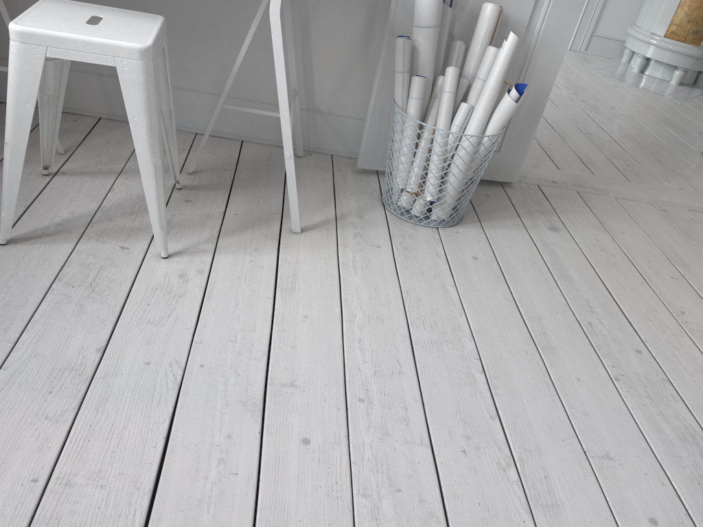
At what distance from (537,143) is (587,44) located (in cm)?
278

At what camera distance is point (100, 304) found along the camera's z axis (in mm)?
1408

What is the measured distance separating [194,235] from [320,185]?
0.57 metres

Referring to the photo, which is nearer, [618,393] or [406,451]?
[406,451]

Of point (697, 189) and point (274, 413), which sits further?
point (697, 189)

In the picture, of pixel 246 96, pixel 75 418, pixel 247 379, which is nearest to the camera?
pixel 75 418

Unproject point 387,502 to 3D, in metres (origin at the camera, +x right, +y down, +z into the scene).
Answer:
(0.07, 0.44, 1.11)

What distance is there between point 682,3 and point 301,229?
4.19 m

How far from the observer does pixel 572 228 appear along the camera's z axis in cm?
225

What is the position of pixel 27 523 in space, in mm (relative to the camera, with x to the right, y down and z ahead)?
(-509, 411, 955)

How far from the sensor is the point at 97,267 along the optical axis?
1.52 meters

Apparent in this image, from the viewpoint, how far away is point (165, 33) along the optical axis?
157 cm

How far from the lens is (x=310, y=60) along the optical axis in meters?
2.19

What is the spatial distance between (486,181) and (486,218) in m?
0.34

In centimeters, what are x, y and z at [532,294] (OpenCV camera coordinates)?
(54, 10, 181)

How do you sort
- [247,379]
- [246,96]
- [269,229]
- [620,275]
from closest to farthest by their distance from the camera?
[247,379] < [269,229] < [620,275] < [246,96]

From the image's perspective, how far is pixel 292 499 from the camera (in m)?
1.08

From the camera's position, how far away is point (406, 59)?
1884mm

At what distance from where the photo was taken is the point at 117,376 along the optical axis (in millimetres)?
1239

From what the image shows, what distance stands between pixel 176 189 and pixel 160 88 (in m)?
0.33

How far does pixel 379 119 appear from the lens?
7.11ft

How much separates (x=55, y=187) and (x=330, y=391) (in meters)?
1.07

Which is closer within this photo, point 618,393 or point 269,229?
point 618,393
